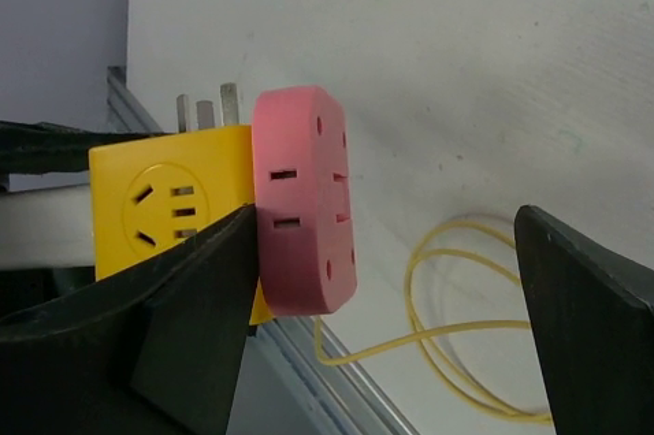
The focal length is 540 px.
Prompt: Scanning the photo from right to left, which object comes up first: the pink plug at pixel (298, 137) or the white charger block at pixel (41, 227)?
Response: the pink plug

Prompt: A sideways reach starts at the pink plug at pixel (298, 137) and ends at the white charger block at pixel (41, 227). Which image direction is that, right or left?
Response: left

